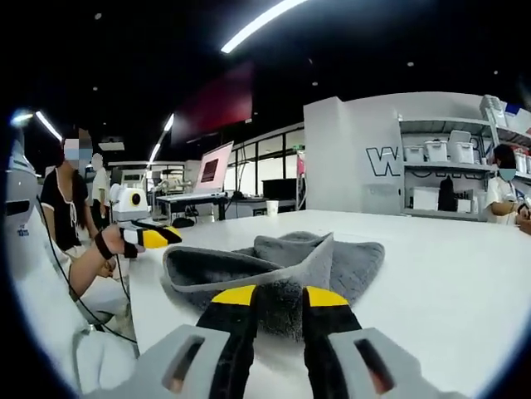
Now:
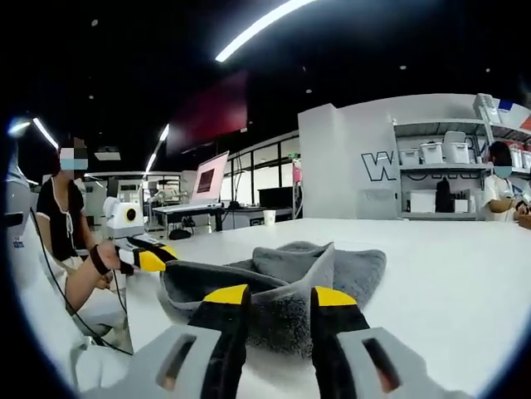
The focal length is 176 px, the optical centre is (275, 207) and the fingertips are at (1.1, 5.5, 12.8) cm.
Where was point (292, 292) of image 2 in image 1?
[289, 275]
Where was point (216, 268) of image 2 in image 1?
[218, 254]
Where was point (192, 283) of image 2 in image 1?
[195, 268]
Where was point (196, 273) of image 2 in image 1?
[199, 258]
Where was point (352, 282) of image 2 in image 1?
[350, 273]
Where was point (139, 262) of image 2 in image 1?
[143, 241]
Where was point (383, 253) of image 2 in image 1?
[382, 246]
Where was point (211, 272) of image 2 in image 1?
[213, 257]
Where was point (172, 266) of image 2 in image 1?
[175, 252]
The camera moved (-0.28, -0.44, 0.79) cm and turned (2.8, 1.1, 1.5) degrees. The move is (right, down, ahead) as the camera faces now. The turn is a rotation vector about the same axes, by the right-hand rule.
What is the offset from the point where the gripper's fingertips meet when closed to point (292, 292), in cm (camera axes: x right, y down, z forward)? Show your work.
In image 1: (289, 275)
Lens distortion: small
Without the rotation = (289, 275) rotated by (-2.8, -1.1, -1.5) degrees = (288, 285)
Disparity in y = 285 - 292 = -7 px, too small to triangulate
Depth by eye ≈ 12.2 cm
Right of the camera ≈ 1.3 cm
Down from the camera ≈ 6.4 cm
From the fingertips = (right, down, depth) - fingertips = (1.3, 6.4, 12.2) - (1.1, 5.5, 12.8) = (0.2, 0.9, -0.6) cm
Between the fingers? yes
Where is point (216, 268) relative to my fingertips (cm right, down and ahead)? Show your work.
In image 1: (218, 254)
Lens distortion: small
Without the rotation = (218, 254) rotated by (-2.8, -1.1, -1.5) degrees = (215, 265)
Disparity in y = 265 - 268 = -3 px, too small to triangulate
Depth by eye ≈ 18.7 cm
Right of the camera ≈ -6.9 cm
Down from the camera ≈ 7.1 cm
From the fingertips = (right, down, depth) - fingertips = (-6.9, 7.1, 18.7) - (1.1, 5.5, 12.8) = (-8.0, 1.6, 5.9) cm
Between the fingers? no
